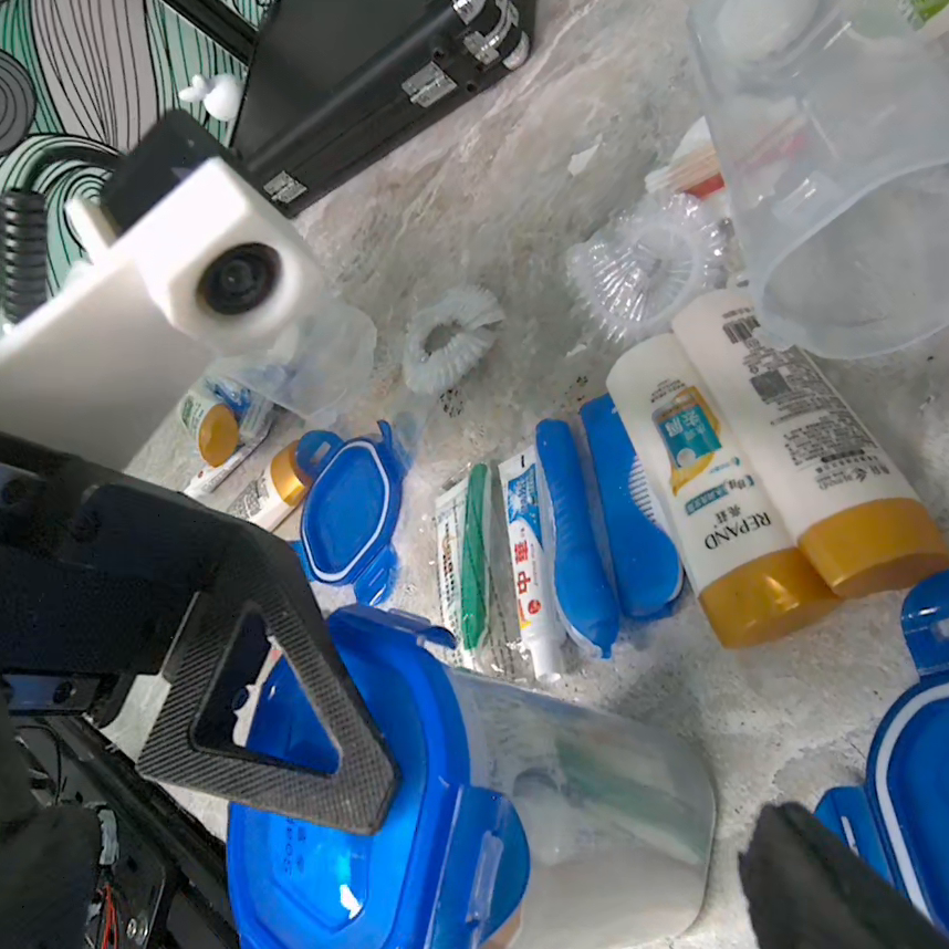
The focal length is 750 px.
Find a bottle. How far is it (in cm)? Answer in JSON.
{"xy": [858, 519], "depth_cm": 23.4}
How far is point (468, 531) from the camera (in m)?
0.37
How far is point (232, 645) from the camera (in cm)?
19.7
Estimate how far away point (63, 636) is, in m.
0.18
